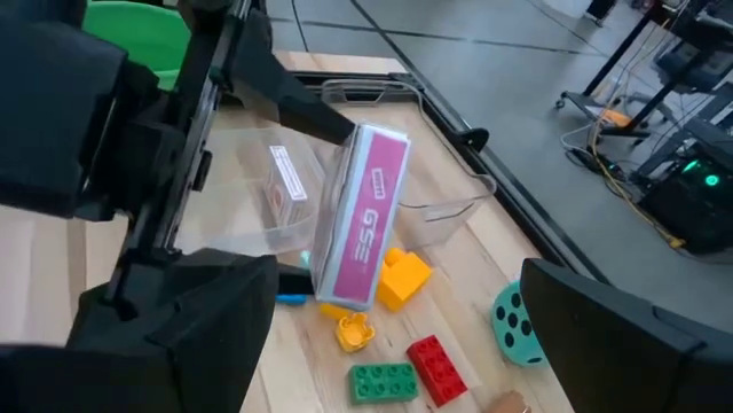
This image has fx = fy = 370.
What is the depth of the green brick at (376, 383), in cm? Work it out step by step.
True span ≈ 6.5 cm
Edge pixels: (351, 385), (416, 381)
Span in the image = √((416 − 351)² + (385 − 381)²) = 65 px
Distance = focal length × true span / span in the image = 370 × 6.5 / 65 = 37.0 cm
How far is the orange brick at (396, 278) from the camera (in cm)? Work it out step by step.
True span ≈ 7.1 cm
Edge pixels: (378, 299), (416, 256)
Span in the image = √((416 − 378)² + (299 − 256)²) = 57 px
Distance = focal length × true span / span in the image = 370 × 7.1 / 57 = 46.1 cm
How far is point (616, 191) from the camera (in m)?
2.807
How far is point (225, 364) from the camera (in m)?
0.076
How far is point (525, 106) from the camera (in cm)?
337.1
